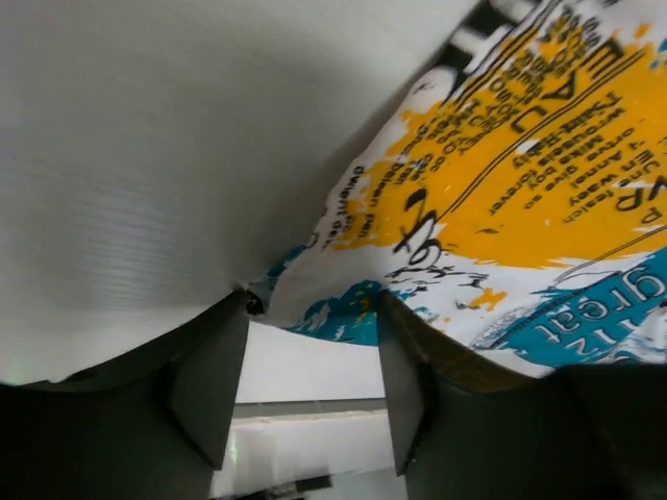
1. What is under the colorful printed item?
A pale grey surface
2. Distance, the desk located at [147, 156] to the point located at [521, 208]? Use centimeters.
A string stretched from the desk located at [147, 156] to the point located at [521, 208] would measure 10.8 cm.
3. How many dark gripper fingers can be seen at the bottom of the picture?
Two
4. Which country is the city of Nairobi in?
Nairobi is in Kenya.
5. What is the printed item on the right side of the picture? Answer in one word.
Cloth
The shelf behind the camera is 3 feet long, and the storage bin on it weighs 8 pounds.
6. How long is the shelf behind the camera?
The shelf behind the camera is 3 feet long.
